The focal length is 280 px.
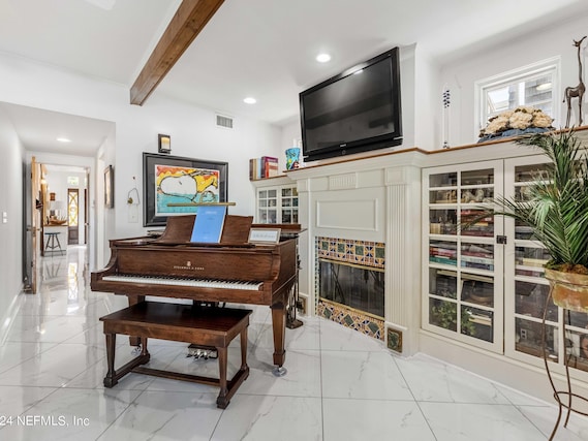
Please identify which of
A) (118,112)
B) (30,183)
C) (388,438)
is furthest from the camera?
(30,183)

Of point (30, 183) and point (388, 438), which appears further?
point (30, 183)

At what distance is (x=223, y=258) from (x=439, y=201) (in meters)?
1.80

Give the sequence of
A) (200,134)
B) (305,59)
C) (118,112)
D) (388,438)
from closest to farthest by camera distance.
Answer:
(388,438) → (305,59) → (118,112) → (200,134)

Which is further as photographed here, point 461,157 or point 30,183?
point 30,183

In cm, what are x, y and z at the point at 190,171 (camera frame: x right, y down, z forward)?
(-134, -64, 370)

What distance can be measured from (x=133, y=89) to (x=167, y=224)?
1.78 meters

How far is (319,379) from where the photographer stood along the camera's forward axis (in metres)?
2.03

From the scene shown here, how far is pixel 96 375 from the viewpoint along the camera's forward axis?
2105 millimetres

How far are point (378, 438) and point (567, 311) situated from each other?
1.46 m

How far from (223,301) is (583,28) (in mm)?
3133

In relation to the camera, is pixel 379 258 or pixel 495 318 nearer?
pixel 495 318

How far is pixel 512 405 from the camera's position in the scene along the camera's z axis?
5.65 ft

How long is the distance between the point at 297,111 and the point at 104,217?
123 inches

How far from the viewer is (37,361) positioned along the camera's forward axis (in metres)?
2.31

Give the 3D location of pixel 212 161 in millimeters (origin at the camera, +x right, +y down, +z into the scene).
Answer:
(-1112, -813, 3880)

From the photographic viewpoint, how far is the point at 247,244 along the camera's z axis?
206 cm

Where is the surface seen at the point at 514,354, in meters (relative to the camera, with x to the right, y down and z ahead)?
(1.55, 0.94, 1.88)

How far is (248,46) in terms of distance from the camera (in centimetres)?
239

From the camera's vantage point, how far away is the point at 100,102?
3.11 m

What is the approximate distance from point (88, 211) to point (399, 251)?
250 inches

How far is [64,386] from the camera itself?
1.98 metres

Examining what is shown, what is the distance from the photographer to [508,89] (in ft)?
7.47
